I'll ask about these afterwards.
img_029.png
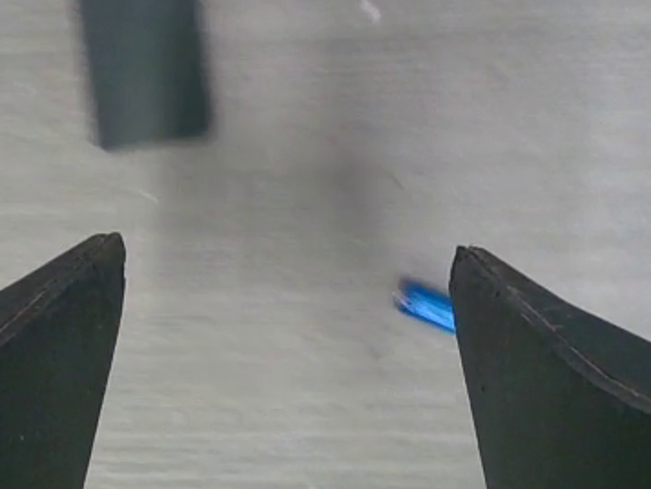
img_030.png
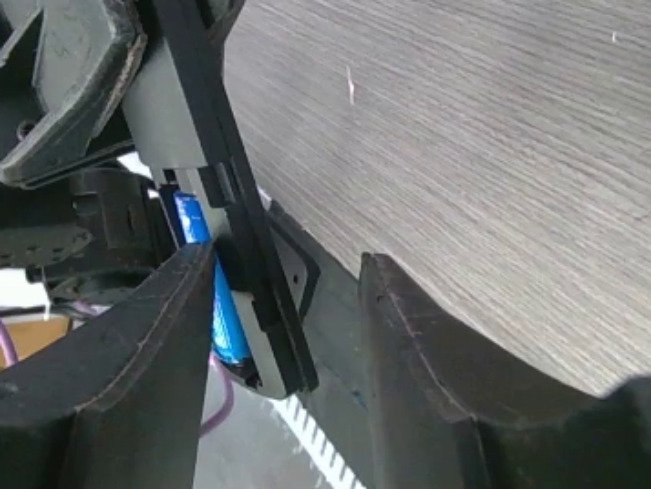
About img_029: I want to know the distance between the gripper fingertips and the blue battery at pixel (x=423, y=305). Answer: 8.6 cm
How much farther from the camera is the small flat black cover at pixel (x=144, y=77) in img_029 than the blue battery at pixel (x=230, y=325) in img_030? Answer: 6.7 cm
